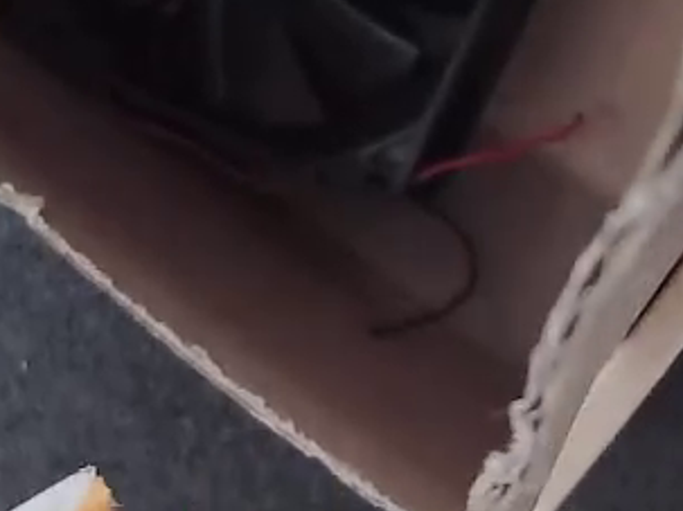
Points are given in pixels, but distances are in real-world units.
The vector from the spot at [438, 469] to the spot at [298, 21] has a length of 0.093 meters.
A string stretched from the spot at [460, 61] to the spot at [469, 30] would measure 0.006 meters.
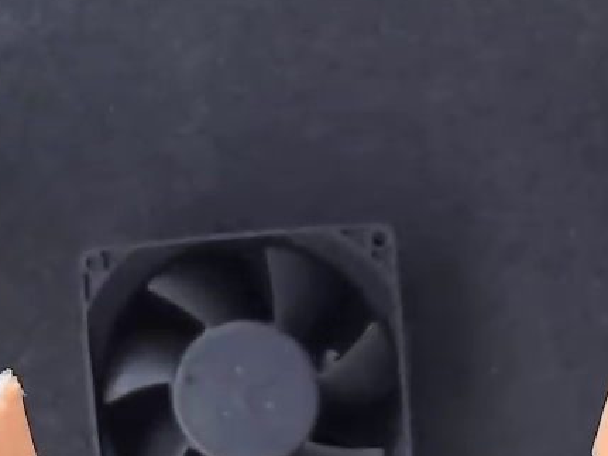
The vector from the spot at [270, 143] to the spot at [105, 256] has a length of 0.068 meters.
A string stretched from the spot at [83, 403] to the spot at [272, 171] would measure 0.100 meters.
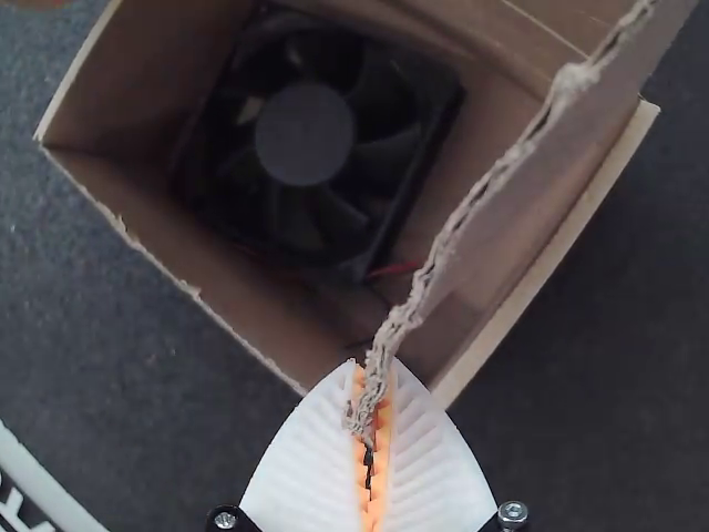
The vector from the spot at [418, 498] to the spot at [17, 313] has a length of 0.295 meters.
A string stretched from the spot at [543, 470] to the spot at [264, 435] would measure 0.127 meters.
